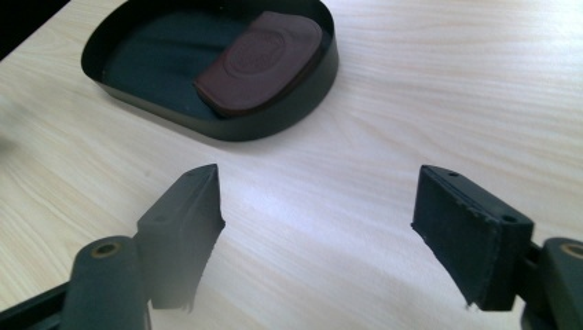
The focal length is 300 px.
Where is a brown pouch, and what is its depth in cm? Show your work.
Position in the image: (261, 65)
Edge pixels: (216, 111), (308, 18)
Size in the image = √((308 − 216)² + (111 − 18)²) = 131 px
Physical size ≈ 10.9 cm
Depth = focal length × physical size / size in the image = 300 × 10.9 / 131 = 25.0 cm
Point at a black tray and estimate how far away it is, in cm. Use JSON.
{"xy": [161, 39], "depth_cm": 34.9}
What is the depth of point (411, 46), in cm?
24.4
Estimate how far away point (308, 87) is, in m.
0.22
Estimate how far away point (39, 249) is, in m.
0.24
